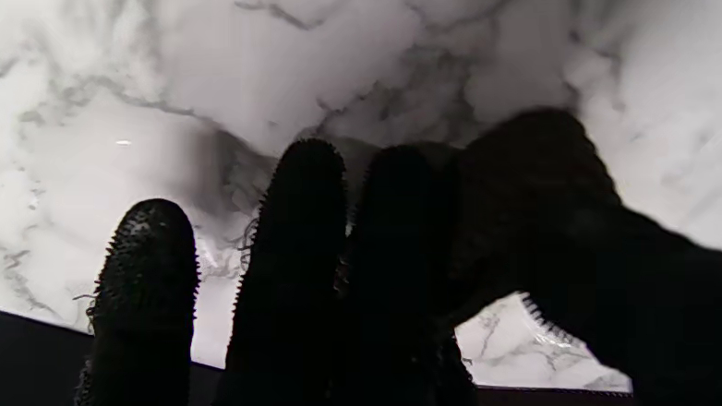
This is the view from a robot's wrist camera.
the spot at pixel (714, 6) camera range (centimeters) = 11
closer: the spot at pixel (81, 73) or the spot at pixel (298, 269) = spot at pixel (298, 269)
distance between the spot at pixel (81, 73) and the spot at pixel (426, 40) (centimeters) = 8
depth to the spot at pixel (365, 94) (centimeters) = 12
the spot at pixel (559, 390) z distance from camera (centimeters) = 28
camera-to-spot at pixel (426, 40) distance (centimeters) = 11
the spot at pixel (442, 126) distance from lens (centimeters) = 13
